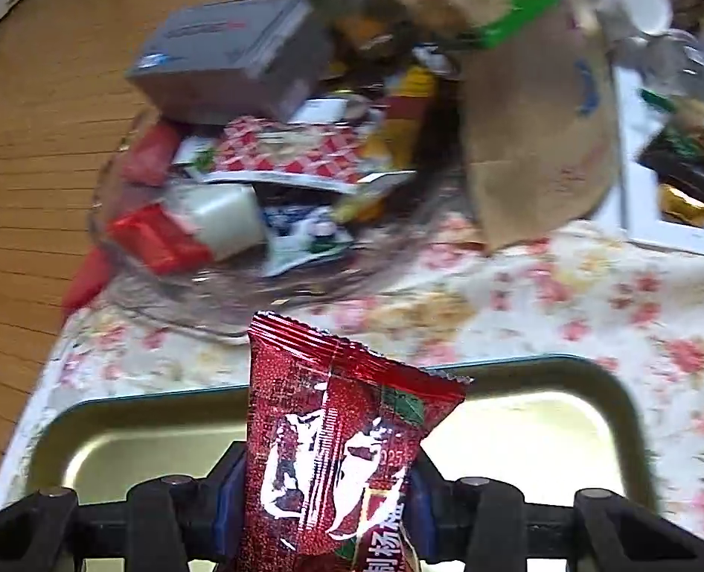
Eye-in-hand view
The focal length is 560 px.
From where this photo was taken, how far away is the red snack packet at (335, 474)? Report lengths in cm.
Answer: 12.1 centimeters
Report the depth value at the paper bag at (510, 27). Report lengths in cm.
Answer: 24.1 centimeters
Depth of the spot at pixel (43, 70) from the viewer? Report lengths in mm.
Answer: 1221 millimeters
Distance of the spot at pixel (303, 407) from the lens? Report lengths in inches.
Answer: 5.0 inches
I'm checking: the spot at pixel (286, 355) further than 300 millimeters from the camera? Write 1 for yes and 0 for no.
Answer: 0
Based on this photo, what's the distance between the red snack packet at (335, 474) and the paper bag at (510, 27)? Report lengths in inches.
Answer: 8.7 inches
